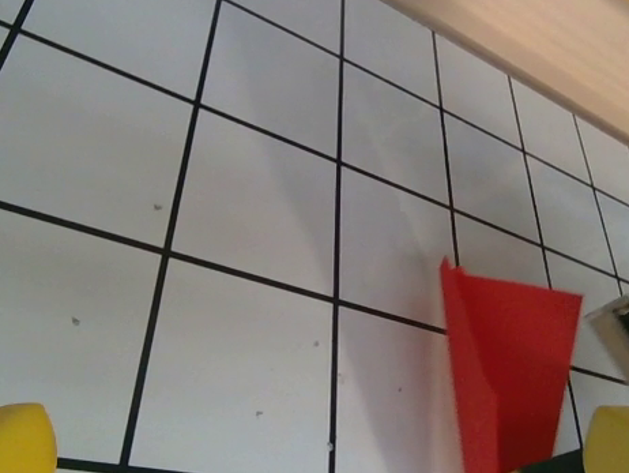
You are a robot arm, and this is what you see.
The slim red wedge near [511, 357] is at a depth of 28 cm.
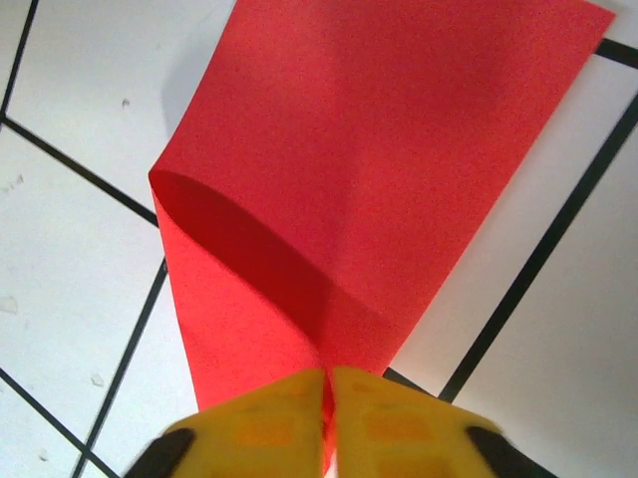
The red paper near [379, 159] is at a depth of 11 cm.
